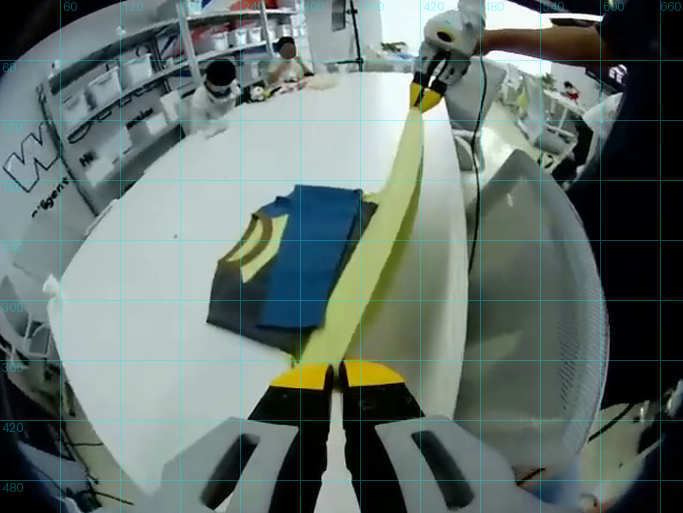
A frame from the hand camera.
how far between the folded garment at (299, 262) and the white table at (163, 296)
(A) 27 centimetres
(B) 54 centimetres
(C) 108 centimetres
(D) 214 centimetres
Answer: (A)
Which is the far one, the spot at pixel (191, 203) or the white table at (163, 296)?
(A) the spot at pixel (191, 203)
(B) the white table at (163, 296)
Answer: (A)
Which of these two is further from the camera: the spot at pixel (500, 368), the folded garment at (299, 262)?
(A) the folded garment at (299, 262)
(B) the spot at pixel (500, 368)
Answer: (A)
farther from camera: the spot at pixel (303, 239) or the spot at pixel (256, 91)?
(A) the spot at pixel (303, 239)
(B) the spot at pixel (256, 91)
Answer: (B)
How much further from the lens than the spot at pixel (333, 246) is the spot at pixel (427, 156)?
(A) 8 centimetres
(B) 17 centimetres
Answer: (B)
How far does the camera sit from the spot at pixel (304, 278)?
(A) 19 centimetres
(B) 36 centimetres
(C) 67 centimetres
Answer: (B)
